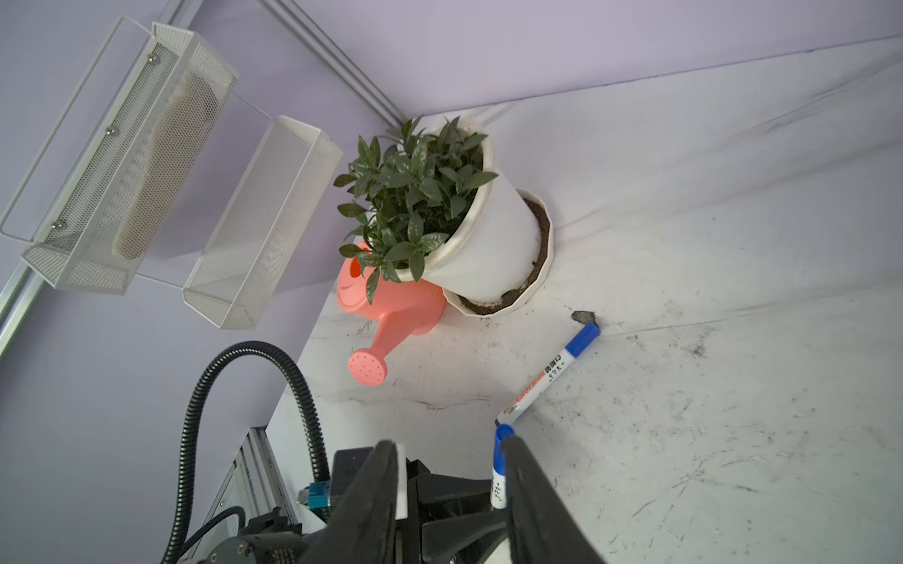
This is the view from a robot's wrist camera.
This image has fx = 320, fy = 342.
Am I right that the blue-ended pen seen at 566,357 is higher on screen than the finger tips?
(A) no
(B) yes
(B) yes
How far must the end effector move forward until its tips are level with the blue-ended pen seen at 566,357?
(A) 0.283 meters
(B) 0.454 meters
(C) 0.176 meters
(C) 0.176 meters
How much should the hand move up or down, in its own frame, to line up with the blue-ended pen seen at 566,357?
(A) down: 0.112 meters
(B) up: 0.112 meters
(A) down: 0.112 meters
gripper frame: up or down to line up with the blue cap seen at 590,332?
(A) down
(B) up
(A) down
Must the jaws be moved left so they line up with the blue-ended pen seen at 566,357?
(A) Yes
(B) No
(B) No
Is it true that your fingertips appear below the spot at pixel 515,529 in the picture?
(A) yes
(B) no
(B) no
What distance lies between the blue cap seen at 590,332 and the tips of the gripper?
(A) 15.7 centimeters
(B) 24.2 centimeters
(B) 24.2 centimeters
